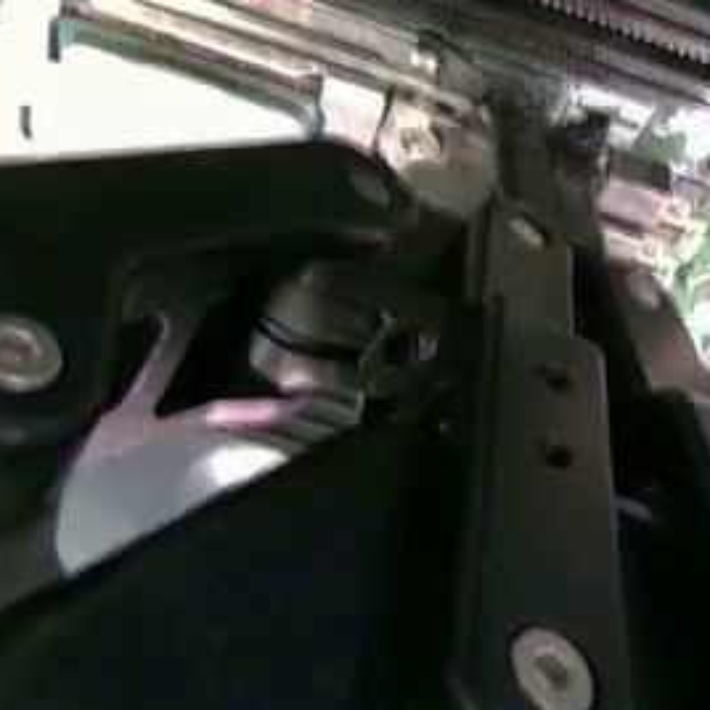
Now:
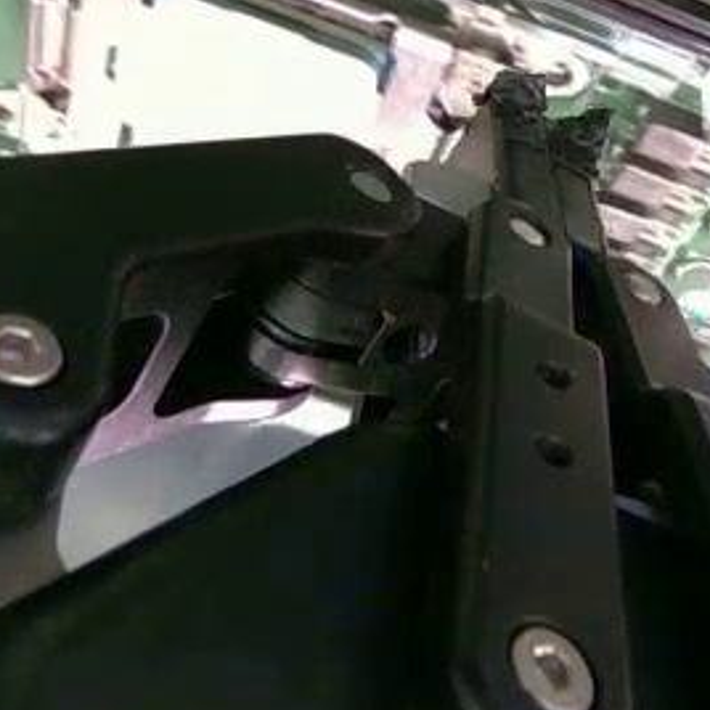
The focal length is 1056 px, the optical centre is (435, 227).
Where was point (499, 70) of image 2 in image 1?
[439, 123]
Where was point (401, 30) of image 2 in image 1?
[329, 82]
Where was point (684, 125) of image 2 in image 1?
[648, 178]
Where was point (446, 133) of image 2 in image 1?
hidden
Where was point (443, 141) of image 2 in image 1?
hidden
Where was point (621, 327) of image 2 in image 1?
on the gripper
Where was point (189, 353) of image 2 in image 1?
on the gripper
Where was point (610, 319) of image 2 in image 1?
on the gripper
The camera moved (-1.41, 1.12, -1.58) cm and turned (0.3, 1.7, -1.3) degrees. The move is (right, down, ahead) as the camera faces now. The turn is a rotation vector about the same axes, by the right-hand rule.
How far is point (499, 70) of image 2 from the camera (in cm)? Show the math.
Match in image 1: (439, 123)
Lens distortion: small
Corrected for the turn = (439, 123) rotated by (-0.3, -1.7, 1.3) degrees = (410, 128)
Shift in x = 410 − 499 = -89 px
Pixels from centre = 410 − 435 = -25 px
Depth = (focal length × move right − pixels from centre × move ahead) / shift = (1056 × (-1.41) − (-25) × (-1.58)) / (-89) = (-1488.96 − 39.5) / (-89) = -1528.46 / (-89) = 17.2 cm
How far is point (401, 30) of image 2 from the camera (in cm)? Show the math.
Match in image 1: (329, 82)
Lens distortion: small
Corrected for the turn = (329, 82) rotated by (-0.3, -1.7, 1.3) degrees = (301, 84)
Shift in x = 301 − 401 = -100 px
Pixels from centre = 301 − 435 = -134 px
Depth = (focal length × move right − pixels from centre × move ahead) / shift = (1056 × (-1.41) − (-134) × (-1.58)) / (-100) = (-1488.96 − 211.72) / (-100) = -1700.68 / (-100) = 17.0 cm
